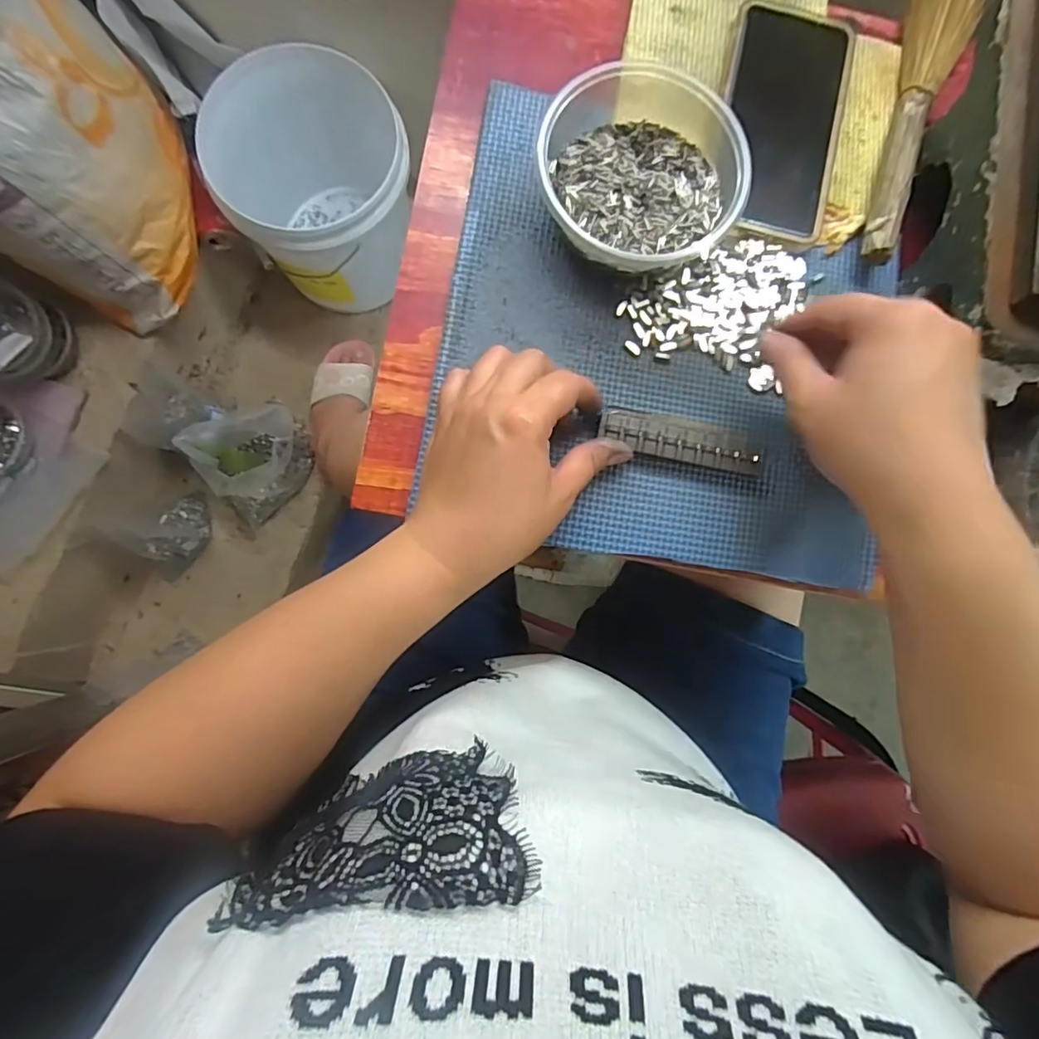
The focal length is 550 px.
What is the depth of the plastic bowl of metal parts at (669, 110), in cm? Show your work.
Endpoints: (537, 167), (752, 167)
Physical span ≈ 12.4 cm
Apparent span = 752 - 537 = 215 px
Depth = focal length · physical span / apparent span = 550 · 12.4 / 215 = 31.7 cm
